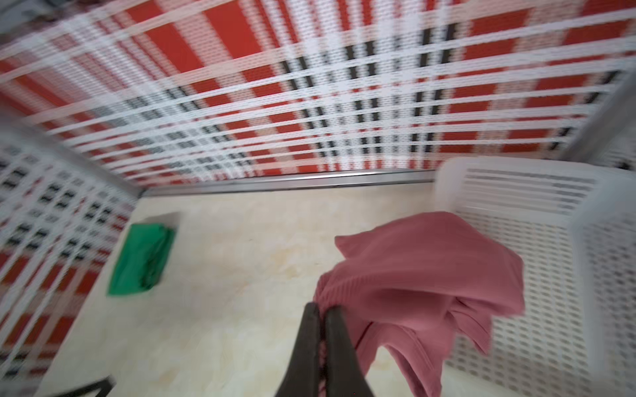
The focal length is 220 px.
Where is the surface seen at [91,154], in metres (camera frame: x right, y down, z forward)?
(-0.673, -0.109, 0.648)

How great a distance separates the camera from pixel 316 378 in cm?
6.0

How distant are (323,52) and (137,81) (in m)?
0.368

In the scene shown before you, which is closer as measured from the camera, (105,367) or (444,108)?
(444,108)

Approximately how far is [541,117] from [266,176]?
634 mm

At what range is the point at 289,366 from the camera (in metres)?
0.063

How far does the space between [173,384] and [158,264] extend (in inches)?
10.21

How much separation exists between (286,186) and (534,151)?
1.817 feet

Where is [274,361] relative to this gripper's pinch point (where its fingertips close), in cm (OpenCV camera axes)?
(-8.8, 24.2, 32.1)

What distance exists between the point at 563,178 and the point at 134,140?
2.974 feet

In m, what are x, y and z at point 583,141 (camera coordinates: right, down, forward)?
(0.475, -0.089, 0.403)

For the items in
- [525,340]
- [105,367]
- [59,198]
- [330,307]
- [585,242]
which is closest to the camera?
[330,307]

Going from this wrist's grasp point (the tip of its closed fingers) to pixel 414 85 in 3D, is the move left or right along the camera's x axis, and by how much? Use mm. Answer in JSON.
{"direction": "right", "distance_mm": 161}

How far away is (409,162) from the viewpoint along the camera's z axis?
54.4 cm

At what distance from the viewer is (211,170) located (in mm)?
693

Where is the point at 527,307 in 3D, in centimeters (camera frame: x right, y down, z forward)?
(32.2, 16.7, 34.8)

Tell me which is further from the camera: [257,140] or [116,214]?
[116,214]

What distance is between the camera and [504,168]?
36.9cm

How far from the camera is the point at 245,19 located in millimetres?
320

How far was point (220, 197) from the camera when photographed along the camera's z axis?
25.72 inches

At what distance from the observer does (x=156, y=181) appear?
76.2 cm

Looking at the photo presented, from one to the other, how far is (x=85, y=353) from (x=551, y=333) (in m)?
0.939

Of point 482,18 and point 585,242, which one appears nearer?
point 482,18

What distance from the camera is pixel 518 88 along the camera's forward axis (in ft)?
1.180

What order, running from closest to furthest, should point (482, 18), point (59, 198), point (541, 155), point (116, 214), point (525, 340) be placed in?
1. point (482, 18)
2. point (525, 340)
3. point (541, 155)
4. point (59, 198)
5. point (116, 214)

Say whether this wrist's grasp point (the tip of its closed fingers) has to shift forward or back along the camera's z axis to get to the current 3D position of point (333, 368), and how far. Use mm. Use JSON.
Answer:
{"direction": "back", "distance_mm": 32}

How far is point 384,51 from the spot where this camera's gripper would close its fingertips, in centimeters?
36.7
